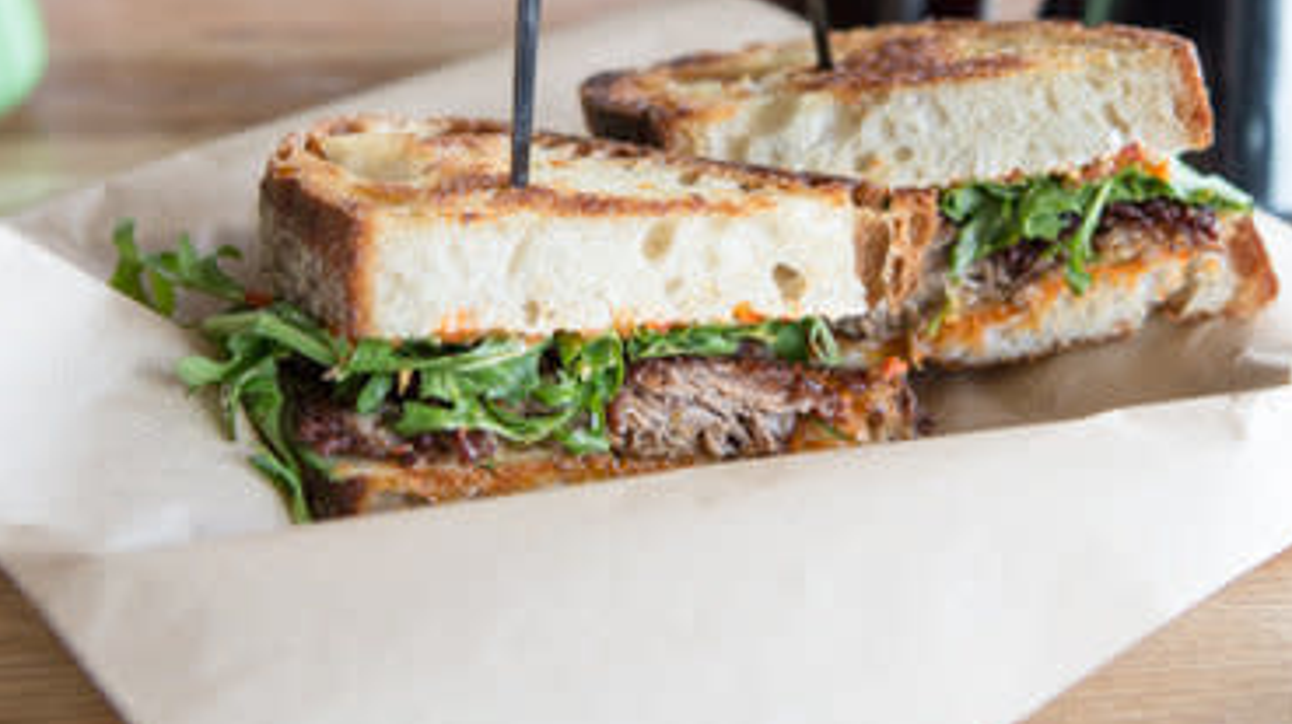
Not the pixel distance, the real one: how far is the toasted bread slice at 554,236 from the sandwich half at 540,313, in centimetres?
approx. 1.3 cm

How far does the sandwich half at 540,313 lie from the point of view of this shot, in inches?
approx. 17.7 in

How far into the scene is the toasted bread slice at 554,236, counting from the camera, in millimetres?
approx. 447 mm

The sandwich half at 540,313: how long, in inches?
approx. 5.1 in

